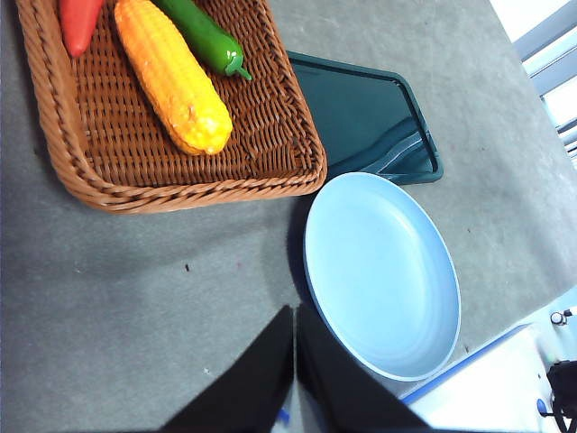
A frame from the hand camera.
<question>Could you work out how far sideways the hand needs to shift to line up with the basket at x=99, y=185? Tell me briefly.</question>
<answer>From here, 108 millimeters to the left.</answer>
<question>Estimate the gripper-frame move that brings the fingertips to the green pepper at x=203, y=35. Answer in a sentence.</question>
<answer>Shift 79 millimeters to the left, 93 millimeters up and 275 millimeters forward.</answer>
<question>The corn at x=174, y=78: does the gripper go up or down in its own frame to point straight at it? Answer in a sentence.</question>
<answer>In the gripper's own frame, the vertical direction toward the corn at x=174, y=78 is up.</answer>
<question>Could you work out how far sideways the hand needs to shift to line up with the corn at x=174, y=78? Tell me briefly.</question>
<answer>From here, 87 millimeters to the left.</answer>
